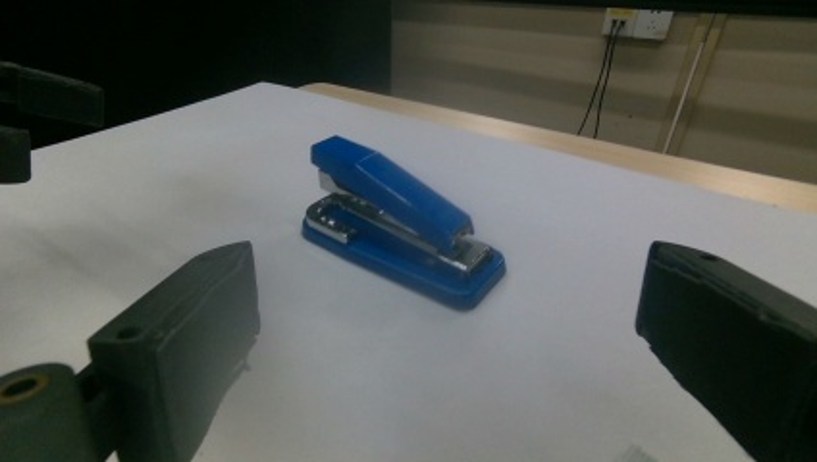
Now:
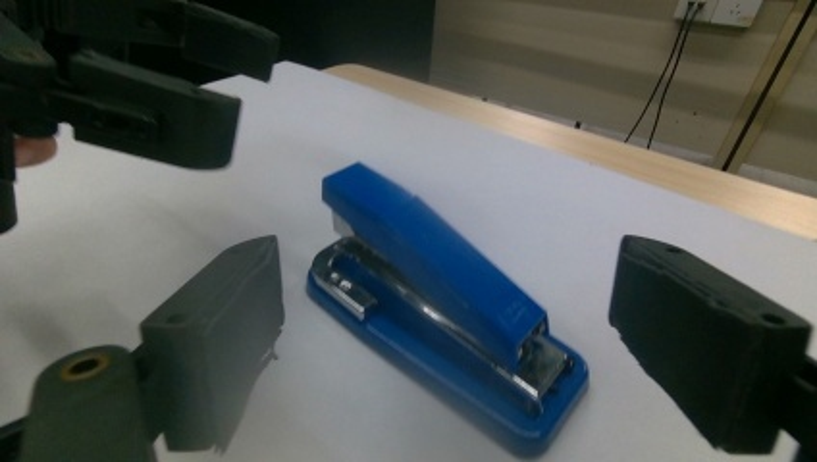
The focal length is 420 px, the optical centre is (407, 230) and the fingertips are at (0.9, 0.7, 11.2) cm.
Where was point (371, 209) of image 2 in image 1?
[346, 160]
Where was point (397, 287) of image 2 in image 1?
[373, 220]
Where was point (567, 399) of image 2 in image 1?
[489, 274]
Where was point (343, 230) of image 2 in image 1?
[327, 183]
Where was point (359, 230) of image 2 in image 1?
[338, 178]
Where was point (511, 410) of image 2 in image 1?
[451, 282]
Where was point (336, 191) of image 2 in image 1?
[321, 152]
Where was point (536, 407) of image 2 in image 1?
[466, 275]
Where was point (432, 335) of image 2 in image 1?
[399, 246]
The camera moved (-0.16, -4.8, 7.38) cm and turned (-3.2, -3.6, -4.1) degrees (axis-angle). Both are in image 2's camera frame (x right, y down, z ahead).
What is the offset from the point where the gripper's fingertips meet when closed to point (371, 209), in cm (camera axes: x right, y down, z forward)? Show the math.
In image 1: (346, 160)
Lens distortion: small
With the camera's turn undone = (346, 160) rotated by (3.2, 3.6, 4.1) degrees = (378, 133)
Shift in y = 133 − 209 = -76 px
Pixels from centre = 133 − 230 = -97 px
Depth = (focal length × move down − pixels from centre × move ahead) ÷ shift = (420 × (-4.8) − (-97) × 7.38) ÷ (-76) = (-2016 − (-715.86)) ÷ (-76) = -1300.14 ÷ (-76) = 17.1 cm
Right of the camera = (x − centre x) × depth ÷ focal length = (371 − 407) × 17.1 ÷ 420 = -1.5 cm
Down from the camera = (y − centre y) × depth ÷ focal length = (209 − 230) × 17.1 ÷ 420 = -0.9 cm
Offset = (right, down, depth) − fingertips = (-1.5, -0.9, 17.1) − (0.9, 0.7, 11.2) = (-2.4, -1.6, 5.9) cm
Would the fingertips close on that exact spot? no
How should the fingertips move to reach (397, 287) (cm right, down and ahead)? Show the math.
In image 1: (373, 220)
Lens distortion: small
With the camera's turn undone = (373, 220) rotated by (3.2, 3.6, 4.1) degrees = (401, 195)
Shift in y = 195 − 287 = -92 px
Pixels from centre = 195 − 230 = -35 px
Depth = (focal length × move down − pixels from centre × move ahead) ÷ shift = (420 × (-4.8) − (-35) × 7.38) ÷ (-92) = (-2016 − (-258.3)) ÷ (-92) = -1757.7 ÷ (-92) = 19.1 cm
Right of the camera = (x − centre x) × depth ÷ focal length = (397 − 407) × 19.1 ÷ 420 = -0.5 cm
Down from the camera = (y − centre y) × depth ÷ focal length = (287 − 230) × 19.1 ÷ 420 = 2.6 cm
Offset = (right, down, depth) − fingertips = (-0.5, 2.6, 19.1) − (0.9, 0.7, 11.2) = (-1.4, 1.9, 7.9) cm
Would the fingertips close on that exact spot? no
